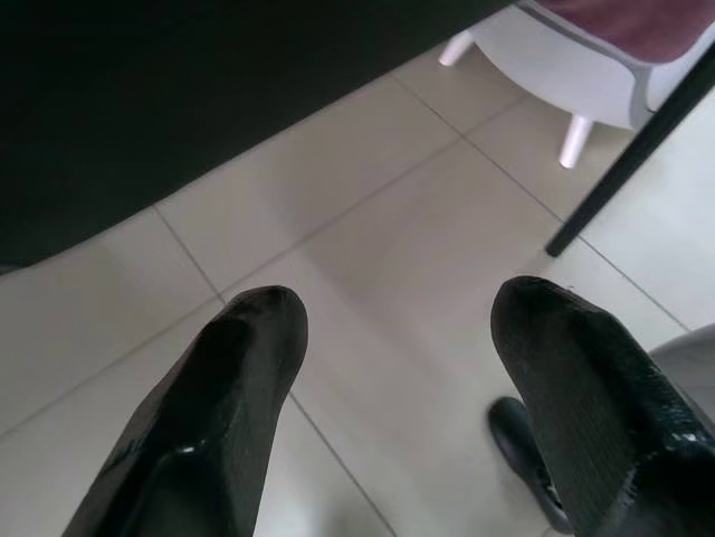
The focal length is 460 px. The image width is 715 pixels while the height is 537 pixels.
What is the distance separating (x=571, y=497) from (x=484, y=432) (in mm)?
651

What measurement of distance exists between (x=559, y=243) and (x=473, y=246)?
0.149 metres

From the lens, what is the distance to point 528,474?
0.623 m

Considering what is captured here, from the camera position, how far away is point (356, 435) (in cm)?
65.8

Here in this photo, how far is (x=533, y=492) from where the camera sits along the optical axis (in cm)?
62.9

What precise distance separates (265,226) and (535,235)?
1.664ft

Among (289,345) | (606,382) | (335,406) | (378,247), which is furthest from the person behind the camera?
(378,247)

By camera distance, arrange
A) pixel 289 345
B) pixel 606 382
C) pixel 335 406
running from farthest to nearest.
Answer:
pixel 335 406 > pixel 289 345 > pixel 606 382

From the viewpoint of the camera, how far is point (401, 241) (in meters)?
0.839

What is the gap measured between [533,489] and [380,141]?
689mm

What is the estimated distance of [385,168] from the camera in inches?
35.84

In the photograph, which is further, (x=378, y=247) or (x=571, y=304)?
(x=378, y=247)

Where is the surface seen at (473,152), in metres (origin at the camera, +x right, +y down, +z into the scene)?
(0.232, -0.242, 0.939)

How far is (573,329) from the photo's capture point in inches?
2.88

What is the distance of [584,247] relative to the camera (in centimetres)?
84.4

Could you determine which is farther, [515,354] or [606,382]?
[515,354]

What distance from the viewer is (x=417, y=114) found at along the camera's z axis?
98.6cm

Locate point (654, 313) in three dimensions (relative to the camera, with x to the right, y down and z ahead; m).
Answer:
(0.516, 0.080, 0.787)

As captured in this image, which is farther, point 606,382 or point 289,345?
point 289,345

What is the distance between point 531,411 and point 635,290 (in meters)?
0.846

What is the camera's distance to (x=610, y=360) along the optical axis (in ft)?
0.214

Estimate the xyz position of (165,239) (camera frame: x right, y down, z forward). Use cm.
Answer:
(-36.8, -5.4, 83.7)

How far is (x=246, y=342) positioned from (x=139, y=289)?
825mm
